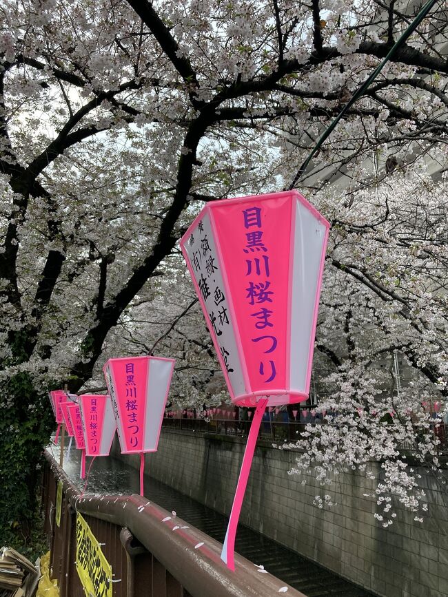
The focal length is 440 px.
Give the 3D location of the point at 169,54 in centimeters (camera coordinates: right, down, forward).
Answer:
(-56, -254, 457)

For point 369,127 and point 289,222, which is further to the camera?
point 369,127

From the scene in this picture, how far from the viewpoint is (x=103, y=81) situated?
5770 mm

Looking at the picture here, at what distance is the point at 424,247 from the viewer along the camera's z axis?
664cm

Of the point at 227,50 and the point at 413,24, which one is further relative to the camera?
the point at 227,50

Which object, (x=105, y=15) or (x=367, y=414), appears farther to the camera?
(x=367, y=414)

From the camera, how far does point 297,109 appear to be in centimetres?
517

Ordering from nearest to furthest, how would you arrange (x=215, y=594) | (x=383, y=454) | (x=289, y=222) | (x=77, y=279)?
(x=215, y=594)
(x=289, y=222)
(x=383, y=454)
(x=77, y=279)

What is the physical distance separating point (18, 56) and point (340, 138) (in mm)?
4398

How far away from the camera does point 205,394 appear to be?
16.2 meters

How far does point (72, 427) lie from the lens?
9.67 m

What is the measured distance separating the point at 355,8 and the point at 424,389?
32.2 feet

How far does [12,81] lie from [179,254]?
5.86m

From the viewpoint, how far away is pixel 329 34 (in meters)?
4.43

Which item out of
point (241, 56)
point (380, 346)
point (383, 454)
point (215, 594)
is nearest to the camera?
point (215, 594)

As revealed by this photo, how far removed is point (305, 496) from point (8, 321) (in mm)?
9438

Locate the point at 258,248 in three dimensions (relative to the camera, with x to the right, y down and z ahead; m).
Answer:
(0.16, -0.24, 2.06)

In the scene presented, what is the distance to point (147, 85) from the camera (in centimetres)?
538

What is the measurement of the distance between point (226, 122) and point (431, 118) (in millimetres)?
2692

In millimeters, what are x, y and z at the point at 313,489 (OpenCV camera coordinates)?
(2551, 5456, 12570)

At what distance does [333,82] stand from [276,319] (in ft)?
11.8

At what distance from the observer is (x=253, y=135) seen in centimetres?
760

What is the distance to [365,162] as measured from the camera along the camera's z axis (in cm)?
1944
